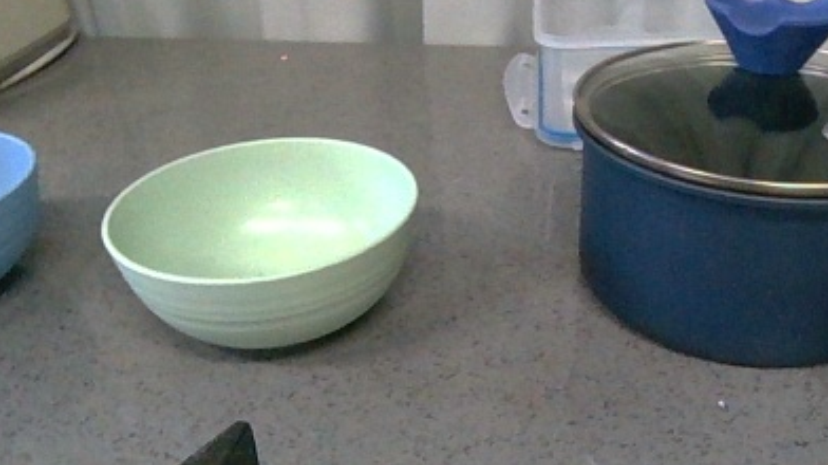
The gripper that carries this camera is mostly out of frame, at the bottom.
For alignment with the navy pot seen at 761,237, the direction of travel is right.
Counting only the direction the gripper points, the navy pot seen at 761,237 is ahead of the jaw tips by 20.0 centimeters.
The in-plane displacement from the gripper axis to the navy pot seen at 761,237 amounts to 8.2 centimeters to the right and 8.1 centimeters down.
